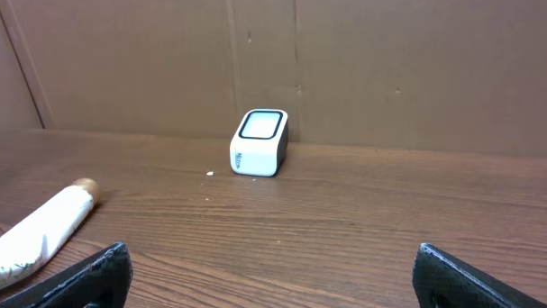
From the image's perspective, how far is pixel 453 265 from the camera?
0.250 ft

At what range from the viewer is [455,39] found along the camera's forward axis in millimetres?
506

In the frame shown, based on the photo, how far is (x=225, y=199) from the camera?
47.5cm

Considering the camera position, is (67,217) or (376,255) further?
(67,217)

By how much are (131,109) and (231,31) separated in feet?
1.214

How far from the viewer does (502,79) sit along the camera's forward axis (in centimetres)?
50.8

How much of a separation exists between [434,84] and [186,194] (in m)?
0.494

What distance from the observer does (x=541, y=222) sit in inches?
14.87

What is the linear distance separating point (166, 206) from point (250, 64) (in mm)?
350

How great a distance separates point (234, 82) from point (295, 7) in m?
0.205

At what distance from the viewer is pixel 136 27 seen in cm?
68.5

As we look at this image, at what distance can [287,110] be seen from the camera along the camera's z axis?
2.145ft

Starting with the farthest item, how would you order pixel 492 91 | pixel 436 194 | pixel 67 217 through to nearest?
pixel 492 91, pixel 436 194, pixel 67 217

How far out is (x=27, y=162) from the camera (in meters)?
0.672

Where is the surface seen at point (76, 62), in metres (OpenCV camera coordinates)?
(-0.539, -0.250, 0.784)

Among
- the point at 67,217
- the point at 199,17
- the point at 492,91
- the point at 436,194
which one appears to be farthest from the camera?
the point at 199,17

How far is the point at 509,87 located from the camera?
0.509 metres

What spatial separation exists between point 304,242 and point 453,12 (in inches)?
17.97

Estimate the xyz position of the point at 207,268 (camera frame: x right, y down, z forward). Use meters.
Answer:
(-0.077, 0.135, 0.343)

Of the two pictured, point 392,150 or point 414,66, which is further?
point 392,150

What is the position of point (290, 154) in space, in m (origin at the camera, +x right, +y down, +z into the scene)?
(0.036, 0.001, 0.613)

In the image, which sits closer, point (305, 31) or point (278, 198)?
point (278, 198)

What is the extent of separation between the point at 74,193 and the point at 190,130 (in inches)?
13.89
